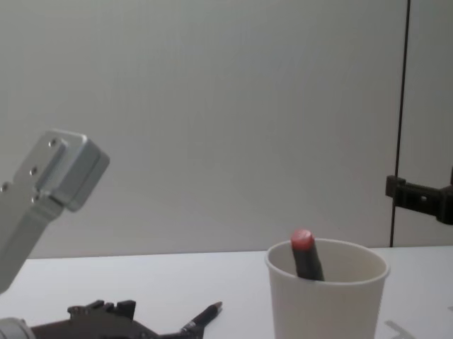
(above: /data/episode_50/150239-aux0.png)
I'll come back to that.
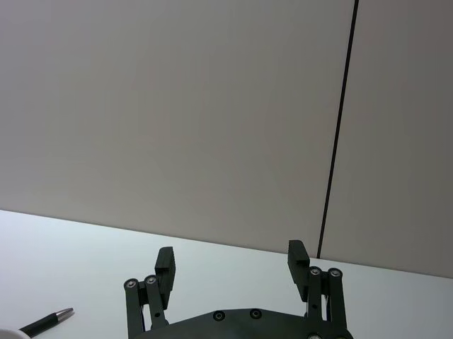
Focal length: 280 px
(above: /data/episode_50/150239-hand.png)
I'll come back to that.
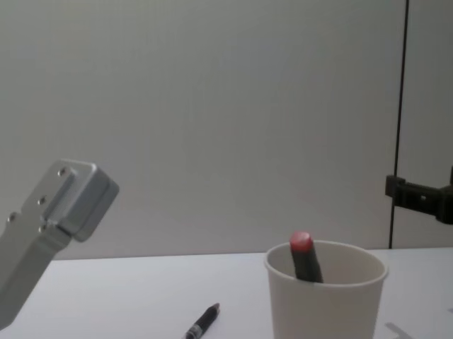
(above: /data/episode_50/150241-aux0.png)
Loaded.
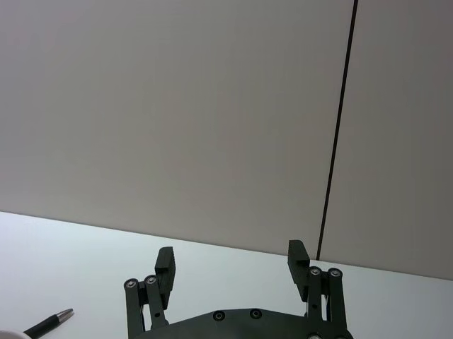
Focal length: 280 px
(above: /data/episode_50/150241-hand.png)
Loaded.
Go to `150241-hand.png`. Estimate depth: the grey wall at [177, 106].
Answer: Roughly 38 centimetres.
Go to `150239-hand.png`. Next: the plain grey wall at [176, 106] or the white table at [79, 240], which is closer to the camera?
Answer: The plain grey wall.
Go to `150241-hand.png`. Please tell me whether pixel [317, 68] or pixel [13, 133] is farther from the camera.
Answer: Pixel [13, 133].
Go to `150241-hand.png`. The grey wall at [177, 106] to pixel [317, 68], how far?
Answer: Roughly 19 centimetres.
